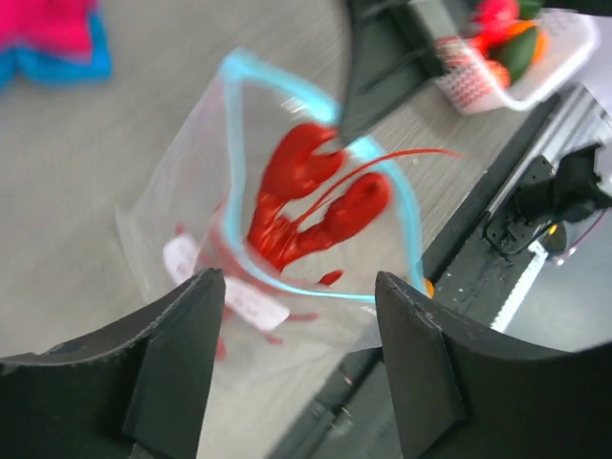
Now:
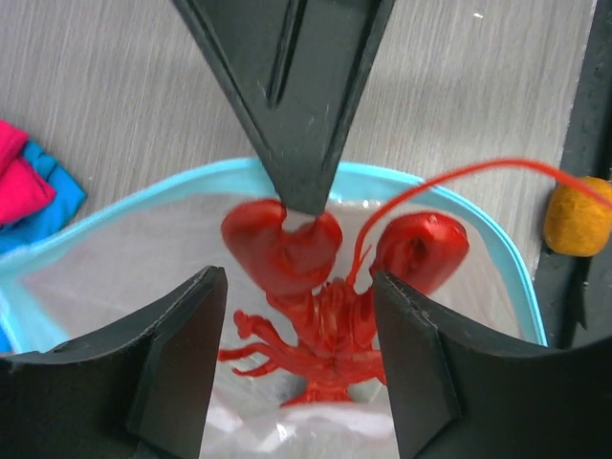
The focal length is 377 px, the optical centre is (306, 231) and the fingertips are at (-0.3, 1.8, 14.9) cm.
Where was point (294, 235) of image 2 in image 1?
[315, 156]
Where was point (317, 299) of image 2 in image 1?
[276, 219]
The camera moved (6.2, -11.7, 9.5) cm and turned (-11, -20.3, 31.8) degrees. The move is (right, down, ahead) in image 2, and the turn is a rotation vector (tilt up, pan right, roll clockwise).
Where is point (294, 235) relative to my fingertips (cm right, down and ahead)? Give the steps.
In image 1: (315, 156)
Lens distortion: small
With the camera's turn undone = (315, 156) rotated by (11, 20.3, -31.8) degrees = (384, 42)
Shift in y = 42 - 235 = -193 px
Pixels from centre = 42 - 231 = -189 px
Depth = (focal length · move down - pixels from centre · move ahead) / shift = (377 · (-11.7) - (-189) · 9.5) / (-193) = (-4410.9 - (-1795.5)) / (-193) = -2615.4 / (-193) = 13.6 cm
Right of the camera = (x - centre x) · depth / focal length = (294 - 306) · 13.6 / 377 = -0.4 cm
Down from the camera = (y - centre y) · depth / focal length = (235 - 231) · 13.6 / 377 = 0.1 cm
Offset = (right, down, depth) - fingertips = (-0.4, 0.1, 13.6) - (-0.3, 1.8, 14.9) = (-0.1, -1.7, -1.3) cm
Between the fingers? no
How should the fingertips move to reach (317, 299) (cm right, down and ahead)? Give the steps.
In image 1: (276, 219)
Lens distortion: small
With the camera's turn undone = (276, 219) rotated by (11, 20.3, -31.8) degrees = (384, 128)
Shift in y = 128 - 299 = -171 px
Pixels from centre = 128 - 231 = -103 px
Depth = (focal length · move down - pixels from centre · move ahead) / shift = (377 · (-11.7) - (-103) · 9.5) / (-171) = (-4410.9 - (-978.5)) / (-171) = -3432.4 / (-171) = 20.1 cm
Right of the camera = (x - centre x) · depth / focal length = (317 - 306) · 20.1 / 377 = 0.6 cm
Down from the camera = (y - centre y) · depth / focal length = (299 - 231) · 20.1 / 377 = 3.6 cm
Offset = (right, down, depth) - fingertips = (0.6, 3.6, 20.1) - (-0.3, 1.8, 14.9) = (0.9, 1.8, 5.2) cm
Between the fingers? no
